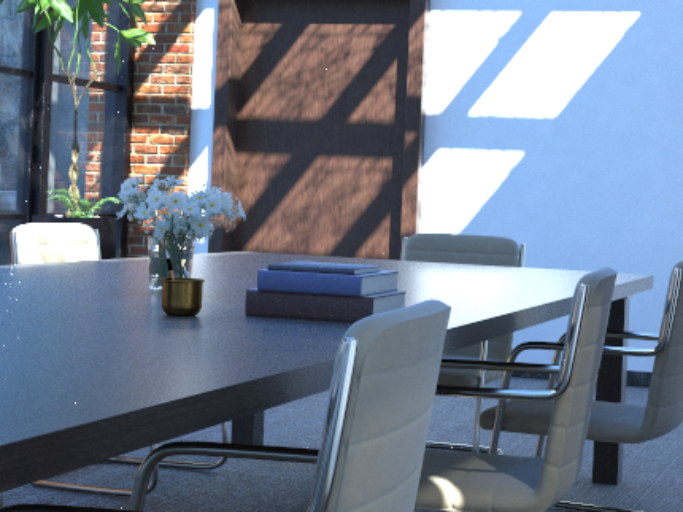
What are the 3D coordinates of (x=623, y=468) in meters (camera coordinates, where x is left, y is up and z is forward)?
(-1.16, -0.87, 5.73)

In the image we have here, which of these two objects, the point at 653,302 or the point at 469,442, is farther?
the point at 653,302

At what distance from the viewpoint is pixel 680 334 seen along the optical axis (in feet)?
14.1

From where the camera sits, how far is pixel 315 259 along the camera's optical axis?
5.68 m

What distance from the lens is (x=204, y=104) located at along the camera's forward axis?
927 cm

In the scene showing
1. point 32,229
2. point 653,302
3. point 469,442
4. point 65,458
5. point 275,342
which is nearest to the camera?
point 65,458

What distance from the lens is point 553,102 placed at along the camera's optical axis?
27.6 ft

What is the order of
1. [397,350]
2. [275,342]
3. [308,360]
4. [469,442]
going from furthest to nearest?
[469,442] > [275,342] > [308,360] > [397,350]

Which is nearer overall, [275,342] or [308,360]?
[308,360]

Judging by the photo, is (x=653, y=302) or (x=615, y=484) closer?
(x=615, y=484)

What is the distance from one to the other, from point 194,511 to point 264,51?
483cm

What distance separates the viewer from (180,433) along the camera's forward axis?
1.90 metres

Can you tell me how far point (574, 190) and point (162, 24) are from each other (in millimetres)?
2932

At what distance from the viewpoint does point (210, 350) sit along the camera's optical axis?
2458 mm

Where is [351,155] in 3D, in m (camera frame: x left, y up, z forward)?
(-0.07, 0.64, 8.95)

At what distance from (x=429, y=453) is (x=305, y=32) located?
566cm

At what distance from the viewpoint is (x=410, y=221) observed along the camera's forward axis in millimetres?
8667

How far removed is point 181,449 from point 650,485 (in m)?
3.26

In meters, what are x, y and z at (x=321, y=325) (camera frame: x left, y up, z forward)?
(0.04, -0.14, 2.97)

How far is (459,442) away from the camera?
6244 mm

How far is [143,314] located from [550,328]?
5.61m

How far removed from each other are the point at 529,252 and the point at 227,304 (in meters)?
5.26

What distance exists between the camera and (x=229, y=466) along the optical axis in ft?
18.4
